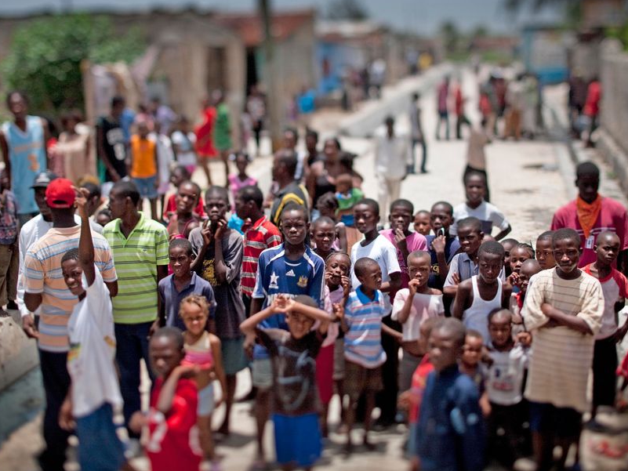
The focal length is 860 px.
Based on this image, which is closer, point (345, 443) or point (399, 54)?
point (345, 443)

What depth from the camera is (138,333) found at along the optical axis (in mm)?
5911

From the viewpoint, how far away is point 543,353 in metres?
5.16

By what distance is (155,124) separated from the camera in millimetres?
13971

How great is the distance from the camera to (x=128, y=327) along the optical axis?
5.90 metres

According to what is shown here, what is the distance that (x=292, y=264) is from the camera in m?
5.92

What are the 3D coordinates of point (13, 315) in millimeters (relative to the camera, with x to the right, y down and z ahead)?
(-2601, 693, 7500)

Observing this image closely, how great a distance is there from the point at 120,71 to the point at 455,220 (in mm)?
15042

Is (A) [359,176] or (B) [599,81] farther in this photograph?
(B) [599,81]

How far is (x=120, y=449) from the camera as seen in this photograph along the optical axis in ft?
16.3

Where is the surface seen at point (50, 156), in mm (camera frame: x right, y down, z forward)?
(-3386, -1018, 11112)

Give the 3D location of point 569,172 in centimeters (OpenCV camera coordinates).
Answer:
(470, -115, 1562)

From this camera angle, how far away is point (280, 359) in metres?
5.21

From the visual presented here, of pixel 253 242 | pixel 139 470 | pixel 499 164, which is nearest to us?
pixel 139 470

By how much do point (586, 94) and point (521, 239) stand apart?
40.9ft

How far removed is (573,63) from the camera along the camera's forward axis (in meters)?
35.6

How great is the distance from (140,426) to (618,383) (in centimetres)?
326

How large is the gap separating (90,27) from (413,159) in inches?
508

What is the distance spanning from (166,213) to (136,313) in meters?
2.85

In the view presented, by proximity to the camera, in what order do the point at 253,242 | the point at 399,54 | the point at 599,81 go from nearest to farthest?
the point at 253,242 → the point at 599,81 → the point at 399,54

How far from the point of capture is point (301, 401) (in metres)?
4.98

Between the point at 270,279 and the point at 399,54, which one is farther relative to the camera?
the point at 399,54

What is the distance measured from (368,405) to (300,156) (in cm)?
627
